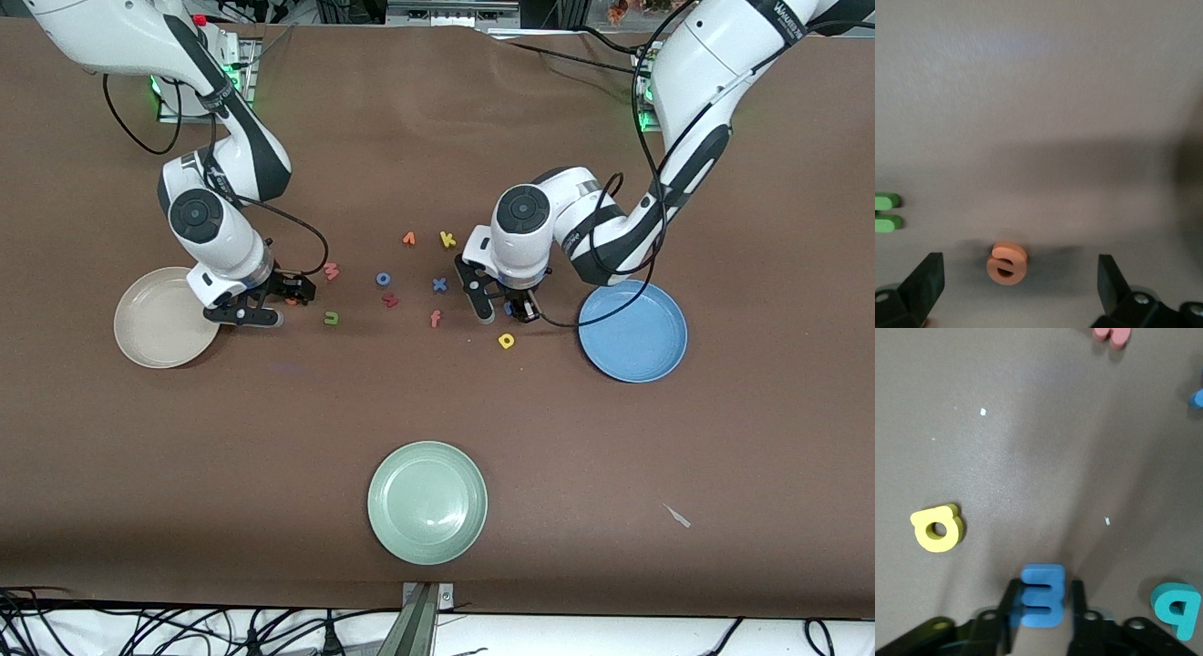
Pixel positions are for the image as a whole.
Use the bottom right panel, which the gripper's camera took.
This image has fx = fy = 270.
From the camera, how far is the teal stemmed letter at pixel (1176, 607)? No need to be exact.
6 in
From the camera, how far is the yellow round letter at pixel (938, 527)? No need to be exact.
6 in
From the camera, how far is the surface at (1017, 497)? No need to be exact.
6 in
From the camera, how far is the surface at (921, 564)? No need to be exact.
6 in
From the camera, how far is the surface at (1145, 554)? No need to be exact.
6 in
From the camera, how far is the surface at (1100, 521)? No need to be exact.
6 in
